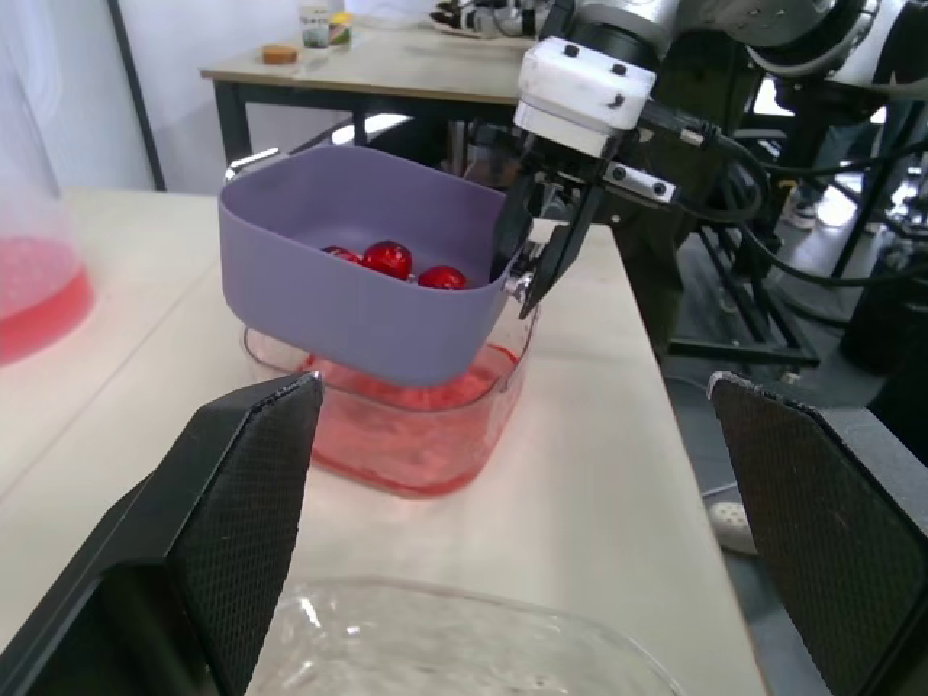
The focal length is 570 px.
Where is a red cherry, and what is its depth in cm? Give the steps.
Pixel: (384, 257)
Edge pixels: (367, 249), (411, 265)
Span in the image = √((411 - 367)² + (265 - 249)²) = 47 px
Real span ≈ 2.8 cm
Depth = focal length · real span / span in the image = 570 · 2.8 / 47 = 34.0 cm
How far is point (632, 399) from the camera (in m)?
0.406
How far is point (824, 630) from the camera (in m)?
0.070
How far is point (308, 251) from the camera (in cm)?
25.1
